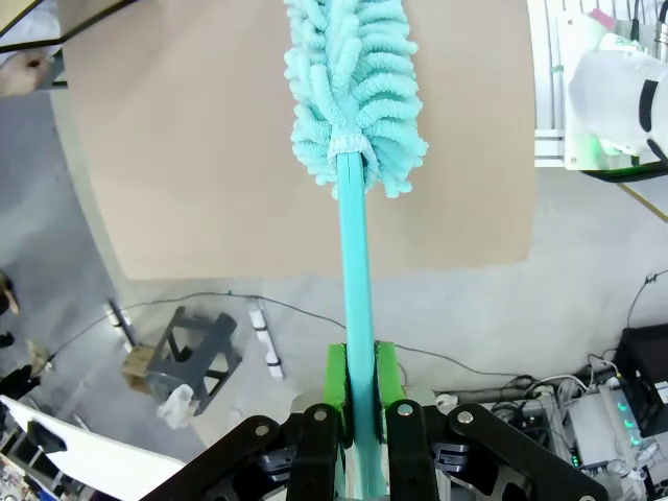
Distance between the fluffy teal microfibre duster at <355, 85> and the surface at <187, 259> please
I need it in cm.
45.0 cm

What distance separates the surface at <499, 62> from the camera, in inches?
13.1 in

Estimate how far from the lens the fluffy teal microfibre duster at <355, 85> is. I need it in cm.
13.1 cm

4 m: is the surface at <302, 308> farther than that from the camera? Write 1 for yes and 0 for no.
0

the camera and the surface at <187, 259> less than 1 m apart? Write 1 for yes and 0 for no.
1

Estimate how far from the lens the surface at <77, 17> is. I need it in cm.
35.5 cm

